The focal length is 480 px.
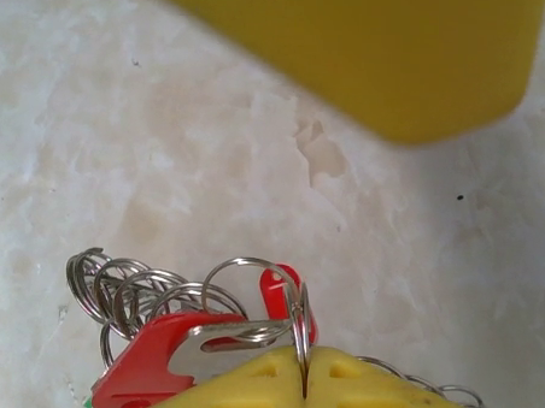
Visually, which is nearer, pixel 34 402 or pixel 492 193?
pixel 34 402

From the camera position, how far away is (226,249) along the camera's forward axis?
0.875 ft

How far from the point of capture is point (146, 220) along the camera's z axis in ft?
0.872

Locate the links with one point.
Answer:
(129, 285)

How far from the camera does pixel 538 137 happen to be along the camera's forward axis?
0.323m

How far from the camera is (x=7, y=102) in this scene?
0.277m

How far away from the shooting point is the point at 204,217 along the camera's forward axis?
271 millimetres

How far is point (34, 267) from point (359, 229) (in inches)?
6.98

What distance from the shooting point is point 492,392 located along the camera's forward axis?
26.0cm

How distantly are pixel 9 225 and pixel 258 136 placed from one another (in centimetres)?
14.4

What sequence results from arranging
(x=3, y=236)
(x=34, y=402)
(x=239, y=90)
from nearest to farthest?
(x=34, y=402) < (x=3, y=236) < (x=239, y=90)

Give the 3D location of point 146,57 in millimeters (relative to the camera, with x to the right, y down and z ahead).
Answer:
(-78, -92, 300)

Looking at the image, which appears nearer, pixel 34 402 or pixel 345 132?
pixel 34 402

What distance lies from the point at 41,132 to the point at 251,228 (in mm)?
130

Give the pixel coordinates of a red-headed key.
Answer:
(159,365)

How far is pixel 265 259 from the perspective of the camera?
10.57 inches

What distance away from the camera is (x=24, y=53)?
289 millimetres

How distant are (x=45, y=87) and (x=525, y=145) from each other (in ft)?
1.027

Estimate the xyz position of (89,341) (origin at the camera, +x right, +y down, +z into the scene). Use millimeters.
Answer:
(-90, 68, 242)
